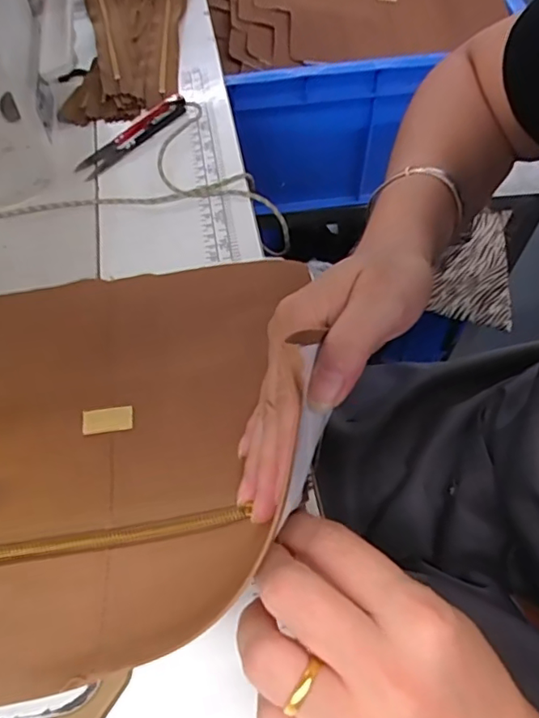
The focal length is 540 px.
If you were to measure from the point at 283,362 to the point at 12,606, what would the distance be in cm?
17.1

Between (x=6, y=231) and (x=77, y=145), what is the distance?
93mm

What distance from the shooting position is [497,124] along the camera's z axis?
38.4cm

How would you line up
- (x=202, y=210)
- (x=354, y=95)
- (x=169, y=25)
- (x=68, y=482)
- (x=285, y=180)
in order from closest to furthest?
(x=68, y=482), (x=202, y=210), (x=169, y=25), (x=354, y=95), (x=285, y=180)

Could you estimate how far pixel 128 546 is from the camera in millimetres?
263

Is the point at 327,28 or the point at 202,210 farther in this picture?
the point at 327,28

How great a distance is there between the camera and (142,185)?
0.399 m

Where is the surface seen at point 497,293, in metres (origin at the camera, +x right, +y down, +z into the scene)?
(0.324, -0.093, 0.794)

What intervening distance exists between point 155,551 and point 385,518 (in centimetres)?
25.6

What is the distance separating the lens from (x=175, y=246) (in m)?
0.373

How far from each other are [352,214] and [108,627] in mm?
667

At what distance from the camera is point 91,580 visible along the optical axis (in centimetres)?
25.3

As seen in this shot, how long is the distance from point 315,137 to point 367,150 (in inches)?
2.68

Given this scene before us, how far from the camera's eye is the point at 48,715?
235 mm

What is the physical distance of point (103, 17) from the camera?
0.493m

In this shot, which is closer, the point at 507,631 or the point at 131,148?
the point at 507,631

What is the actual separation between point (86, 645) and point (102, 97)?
1.329ft

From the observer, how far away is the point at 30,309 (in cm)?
34.4

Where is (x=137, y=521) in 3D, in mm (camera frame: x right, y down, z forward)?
(-67, 83, 272)

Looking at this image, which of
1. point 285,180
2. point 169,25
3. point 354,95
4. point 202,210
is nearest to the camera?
point 202,210

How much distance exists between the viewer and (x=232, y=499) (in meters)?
0.276

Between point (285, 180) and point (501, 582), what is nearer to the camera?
point (501, 582)

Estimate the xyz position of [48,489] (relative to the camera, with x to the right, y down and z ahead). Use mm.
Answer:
(-117, 69, 281)
